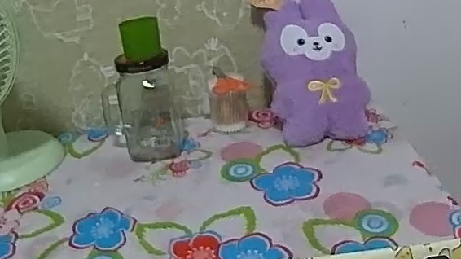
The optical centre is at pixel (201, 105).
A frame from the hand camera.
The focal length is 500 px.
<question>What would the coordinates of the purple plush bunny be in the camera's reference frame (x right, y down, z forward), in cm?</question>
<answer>(14.9, -9.2, 66.5)</answer>
